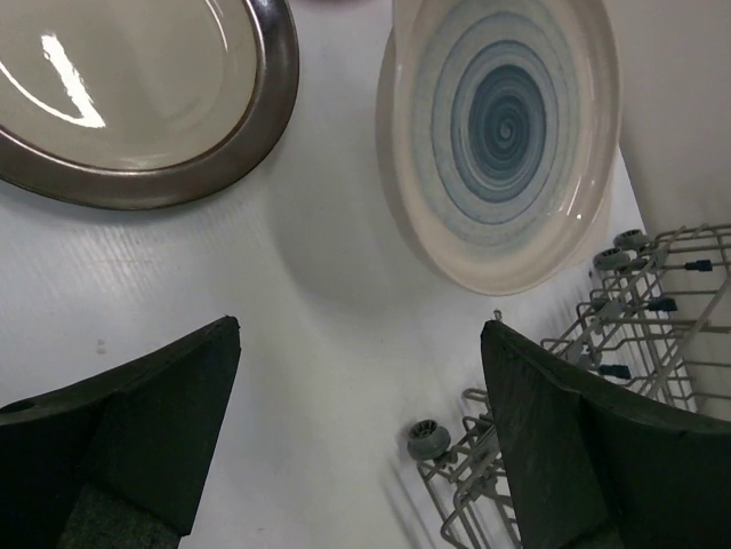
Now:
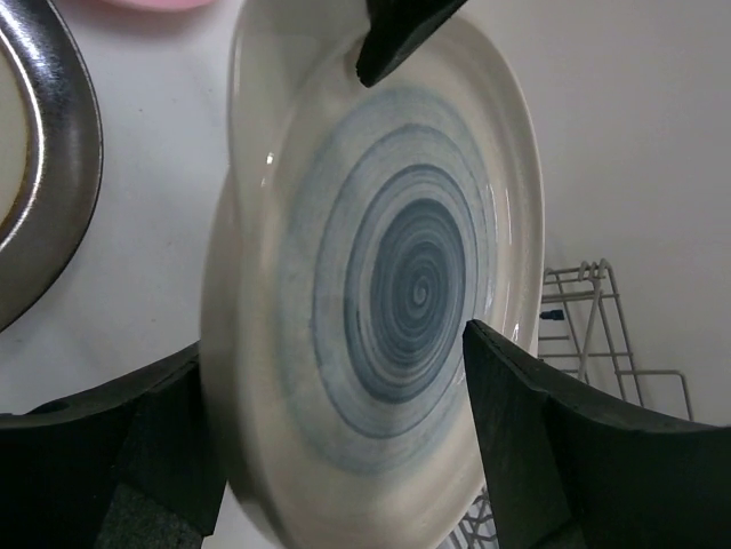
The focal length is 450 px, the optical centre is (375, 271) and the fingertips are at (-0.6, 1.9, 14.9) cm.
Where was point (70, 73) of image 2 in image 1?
[277, 1]
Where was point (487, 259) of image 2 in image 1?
[568, 119]
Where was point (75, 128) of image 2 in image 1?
[283, 42]
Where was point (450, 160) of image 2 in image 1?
[534, 39]
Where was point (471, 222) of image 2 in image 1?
[552, 87]
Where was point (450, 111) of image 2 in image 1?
[536, 2]
